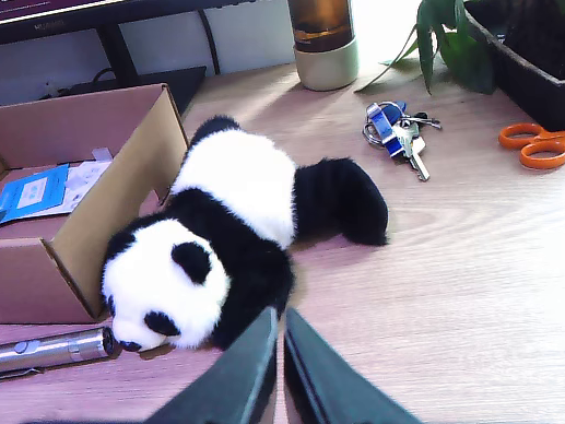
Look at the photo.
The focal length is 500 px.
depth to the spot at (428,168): 15.0 inches.
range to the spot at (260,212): 12.0 inches.
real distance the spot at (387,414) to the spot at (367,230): 9.8 inches.
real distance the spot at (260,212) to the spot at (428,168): 5.9 inches.
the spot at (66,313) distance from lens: 12.5 inches.
